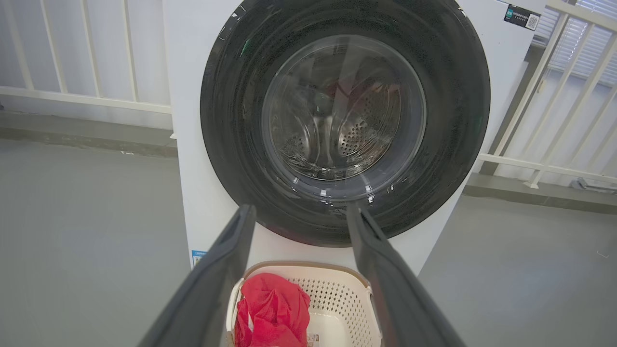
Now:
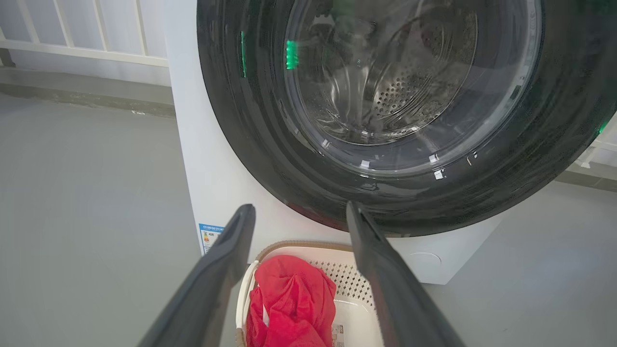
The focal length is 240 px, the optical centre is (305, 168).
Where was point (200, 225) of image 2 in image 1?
[193, 252]
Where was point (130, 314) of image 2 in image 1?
[128, 335]
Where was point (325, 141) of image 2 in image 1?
[295, 178]
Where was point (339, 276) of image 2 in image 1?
[314, 291]
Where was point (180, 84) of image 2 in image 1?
[184, 138]
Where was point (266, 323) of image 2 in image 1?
[251, 328]
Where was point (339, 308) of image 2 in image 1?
[313, 317]
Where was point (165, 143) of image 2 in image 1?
[154, 181]
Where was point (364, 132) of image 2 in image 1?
[328, 169]
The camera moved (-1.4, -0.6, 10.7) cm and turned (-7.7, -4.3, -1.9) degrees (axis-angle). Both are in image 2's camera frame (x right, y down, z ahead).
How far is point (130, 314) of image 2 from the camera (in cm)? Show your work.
In image 1: (128, 335)
Lens distortion: too large to triangulate
Depth by eye ≈ 41.5 cm
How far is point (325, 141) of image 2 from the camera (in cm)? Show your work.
In image 1: (295, 178)
Lens distortion: small
Without the rotation = (295, 178) rotated by (7.7, 4.3, 1.9) degrees = (313, 146)
Shift in x = 313 - 325 = -12 px
Pixels from centre = 313 - 305 = 8 px
Depth = (focal length * move right - pixels from centre * move ahead) / shift = (240 * (-1.4) - 8 * 10.7) / (-12) = (-336 - 85.6) / (-12) = -421.6 / (-12) = 35.1 cm
